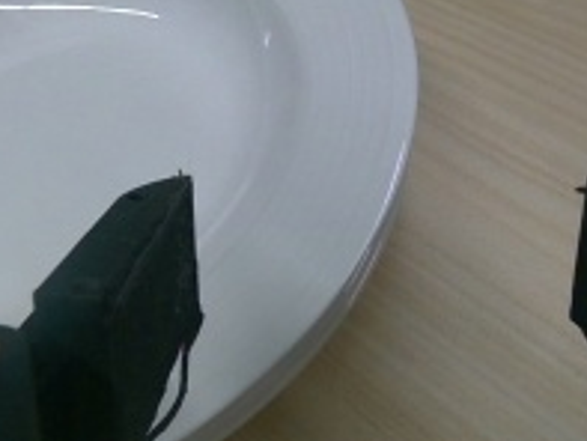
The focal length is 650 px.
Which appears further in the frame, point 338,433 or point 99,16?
point 99,16

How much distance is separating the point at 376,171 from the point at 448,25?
4.22 inches

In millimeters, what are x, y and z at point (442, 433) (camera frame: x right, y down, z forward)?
(38, 53, 165)

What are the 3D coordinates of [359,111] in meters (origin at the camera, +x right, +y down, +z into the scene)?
(0.018, -0.029, 0.171)

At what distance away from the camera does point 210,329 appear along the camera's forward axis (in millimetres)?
148

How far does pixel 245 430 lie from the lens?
0.565 ft

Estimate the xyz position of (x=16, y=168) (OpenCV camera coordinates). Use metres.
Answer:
(-0.090, -0.017, 0.217)

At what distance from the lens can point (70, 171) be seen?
8.42 inches

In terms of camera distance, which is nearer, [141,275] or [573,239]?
[141,275]

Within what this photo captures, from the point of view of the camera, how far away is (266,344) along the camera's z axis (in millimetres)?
141

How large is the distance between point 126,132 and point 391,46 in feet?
0.309

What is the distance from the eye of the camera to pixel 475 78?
0.730 feet

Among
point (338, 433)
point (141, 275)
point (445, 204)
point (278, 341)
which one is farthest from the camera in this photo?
point (445, 204)

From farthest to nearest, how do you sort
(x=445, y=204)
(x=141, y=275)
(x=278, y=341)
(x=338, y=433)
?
1. (x=445, y=204)
2. (x=338, y=433)
3. (x=278, y=341)
4. (x=141, y=275)

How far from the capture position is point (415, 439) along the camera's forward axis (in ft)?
0.541

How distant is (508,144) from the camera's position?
20.7 cm

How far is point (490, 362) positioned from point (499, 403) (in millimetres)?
11

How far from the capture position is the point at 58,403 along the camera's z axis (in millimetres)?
71

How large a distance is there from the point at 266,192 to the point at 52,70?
111mm

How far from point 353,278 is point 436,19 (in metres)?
0.135

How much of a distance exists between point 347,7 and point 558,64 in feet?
0.279

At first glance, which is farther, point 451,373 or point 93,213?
point 93,213

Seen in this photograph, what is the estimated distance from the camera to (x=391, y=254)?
7.55 inches
